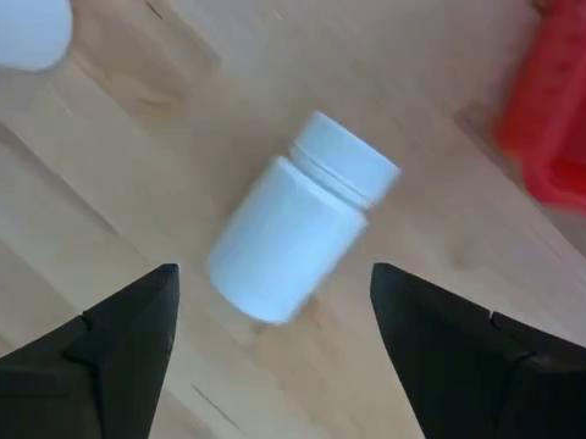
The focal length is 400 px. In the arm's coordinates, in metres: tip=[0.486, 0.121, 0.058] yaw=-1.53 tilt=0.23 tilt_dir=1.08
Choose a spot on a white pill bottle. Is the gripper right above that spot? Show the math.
White pill bottle: pixel (299, 226)
Spot straight below the gripper: (292, 256)
Gap right in the image ~ 0.002 m
Gap up in the image ~ 0.010 m
Image right, in the arm's axes = (cos(yaw), sin(yaw)) = (cos(-1.53), sin(-1.53)) = (0.041, -0.999)
Image up, in the arm's axes = (-sin(yaw), cos(yaw)) = (0.999, 0.041)
Move = gap right * image right + gap up * image up = 0.002 * (0.041, -0.999) + 0.010 * (0.999, 0.041) = (0.010, -0.002) m
Goal = tip + move = (0.486, 0.121) + (0.010, -0.002) = (0.496, 0.119) m
Distance to move = sqrt(0.010**2 + (-0.002)**2) = 0.010 m
Lined up (within 0.02 m)? 0.010 < 0.02, so yes
